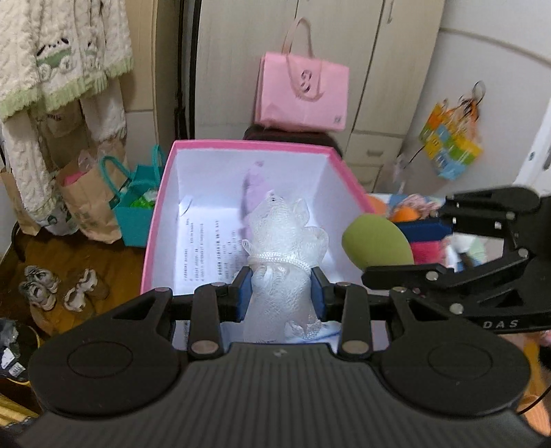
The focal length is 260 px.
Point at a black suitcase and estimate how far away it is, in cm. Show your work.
Location: (255, 132)
Edge pixels: (247, 129), (338, 146)
Apparent size = √((338 − 247)² + (146 − 129)²) = 93 px
Actual size ≈ 34.3 cm
Distance from the camera = focal length × actual size ÷ apparent size = 260 × 34.3 ÷ 93 = 95.9 cm
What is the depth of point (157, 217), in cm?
19.3
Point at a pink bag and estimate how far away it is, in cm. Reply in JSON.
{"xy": [301, 94], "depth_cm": 80.3}
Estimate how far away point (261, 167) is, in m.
0.32
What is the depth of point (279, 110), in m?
0.80
